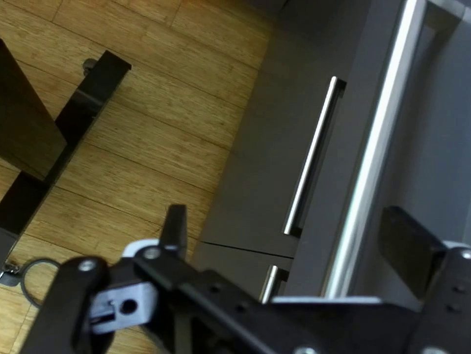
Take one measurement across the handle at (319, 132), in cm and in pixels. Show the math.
Real size ≈ 17.1 cm
Edge pixels: (284, 233), (339, 78)
Size in the image = √((339 − 284)² + (233 − 78)²) = 164 px
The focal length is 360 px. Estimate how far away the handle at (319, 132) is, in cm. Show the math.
Distance from the camera = focal length × real size / size in the image = 360 × 17.1 / 164 = 37.5 cm
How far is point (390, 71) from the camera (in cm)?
21.1
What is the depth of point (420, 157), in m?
0.204
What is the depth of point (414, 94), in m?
0.233
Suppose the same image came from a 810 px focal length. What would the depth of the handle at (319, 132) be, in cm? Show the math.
Distance from the camera = focal length × real size / size in the image = 810 × 17.1 / 164 = 84.5 cm
